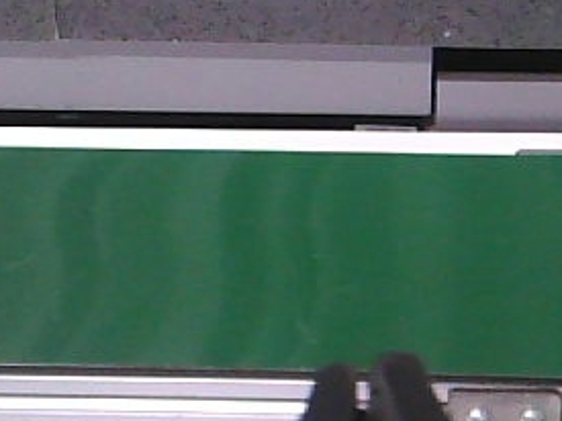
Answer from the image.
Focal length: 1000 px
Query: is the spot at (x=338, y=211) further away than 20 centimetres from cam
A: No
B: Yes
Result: B
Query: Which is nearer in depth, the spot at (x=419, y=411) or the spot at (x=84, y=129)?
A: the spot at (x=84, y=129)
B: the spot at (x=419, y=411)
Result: B
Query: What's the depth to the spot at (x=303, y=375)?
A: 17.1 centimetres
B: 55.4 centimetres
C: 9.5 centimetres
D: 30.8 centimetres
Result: D
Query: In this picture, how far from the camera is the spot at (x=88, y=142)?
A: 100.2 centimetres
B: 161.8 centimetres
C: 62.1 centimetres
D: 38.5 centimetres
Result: C
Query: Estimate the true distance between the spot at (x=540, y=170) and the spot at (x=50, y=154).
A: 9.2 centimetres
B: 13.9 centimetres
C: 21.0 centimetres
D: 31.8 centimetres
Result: C
